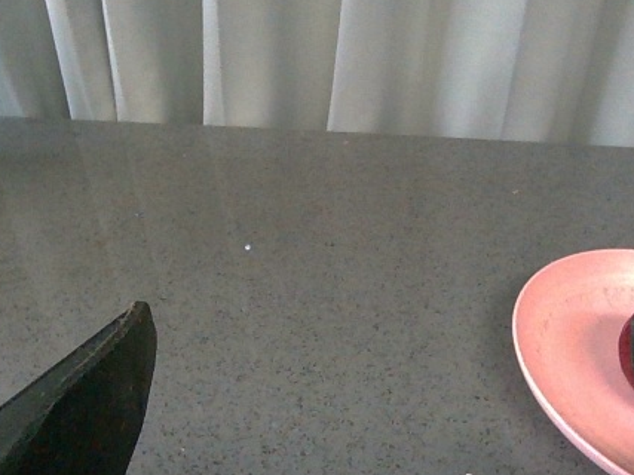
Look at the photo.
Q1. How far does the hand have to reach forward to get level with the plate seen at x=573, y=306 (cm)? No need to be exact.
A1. 27

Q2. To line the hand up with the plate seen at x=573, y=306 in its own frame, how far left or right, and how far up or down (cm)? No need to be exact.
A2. 18 right, 23 down

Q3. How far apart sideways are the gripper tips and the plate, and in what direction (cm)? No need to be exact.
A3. 18 right

